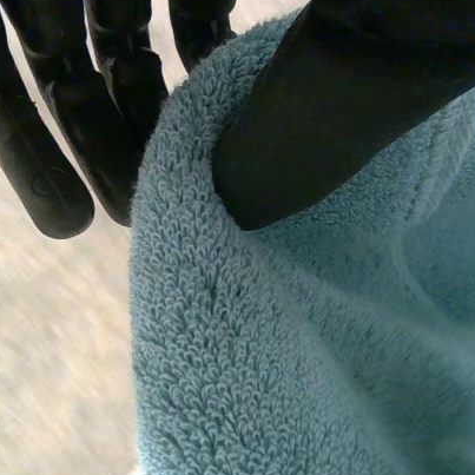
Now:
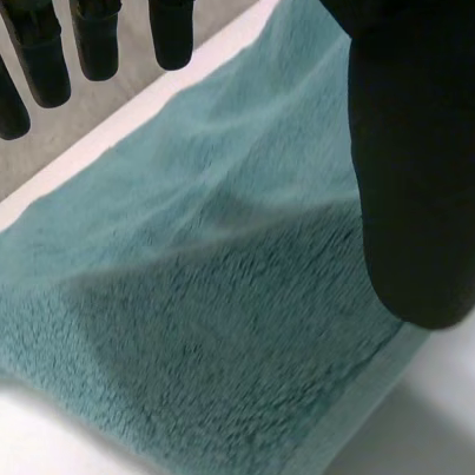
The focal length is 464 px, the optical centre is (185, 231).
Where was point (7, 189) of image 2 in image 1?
[121, 462]
